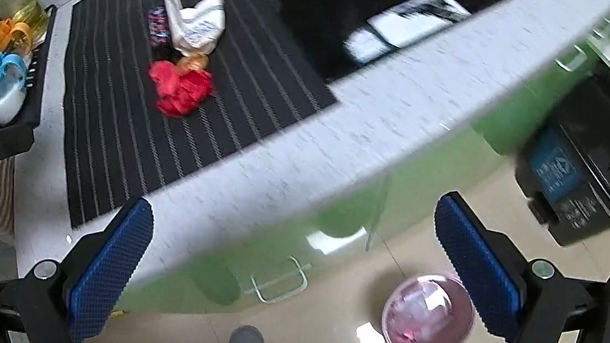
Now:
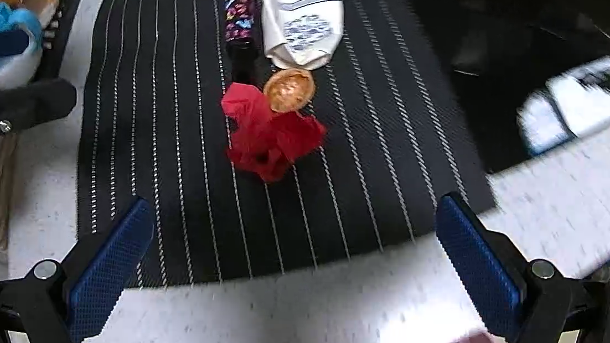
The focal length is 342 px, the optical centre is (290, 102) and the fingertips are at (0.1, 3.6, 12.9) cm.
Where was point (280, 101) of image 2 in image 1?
[187, 71]
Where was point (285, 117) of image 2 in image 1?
[190, 75]
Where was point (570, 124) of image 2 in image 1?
[391, 41]
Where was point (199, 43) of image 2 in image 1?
[136, 54]
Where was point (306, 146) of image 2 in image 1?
[205, 91]
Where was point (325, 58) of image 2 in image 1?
[213, 43]
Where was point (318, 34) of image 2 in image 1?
[208, 31]
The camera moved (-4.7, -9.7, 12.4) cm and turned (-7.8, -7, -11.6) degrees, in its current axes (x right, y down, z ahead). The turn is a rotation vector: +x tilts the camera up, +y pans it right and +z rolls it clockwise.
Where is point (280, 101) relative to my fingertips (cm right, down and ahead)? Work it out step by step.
In image 1: (187, 71)
Lens distortion: small
Corrected for the turn = (187, 71) rotated by (7.8, 7, 11.6) degrees = (242, 9)
Disparity in y = 9 − 101 = -92 px
Pixels from centre = 9 − 102 = -93 px
Depth = (focal length × move down − pixels from centre × move ahead) ÷ disparity = (342 × (-9.7) − (-93) × 12.4) ÷ (-92) = (-3317.4 − (-1153.2)) ÷ (-92) = -2164.2 ÷ (-92) = 23.5 cm
Right of the camera = (x − centre x) × depth ÷ focal length = (280 − 290) × 23.5 ÷ 342 = -0.7 cm
Down from the camera = (y − centre y) × depth ÷ focal length = (101 − 102) × 23.5 ÷ 342 = -0.1 cm
Offset = (right, down, depth) − fingertips = (-0.7, -0.1, 23.5) − (0.1, 3.6, 12.9) = (-0.8, -3.7, 10.6) cm
Between the fingers? no
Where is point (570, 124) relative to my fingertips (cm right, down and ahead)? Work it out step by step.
In image 1: (391, 41)
Lens distortion: too large to triangulate
Depth by eye ≈ 18.8 cm
Right of the camera ≈ 20.5 cm
Down from the camera ≈ 1.6 cm
Offset = (right, down, depth) − fingertips = (20.5, 1.6, 18.8) − (0.1, 3.6, 12.9) = (20.4, -2.0, 5.9) cm
Between the fingers? no
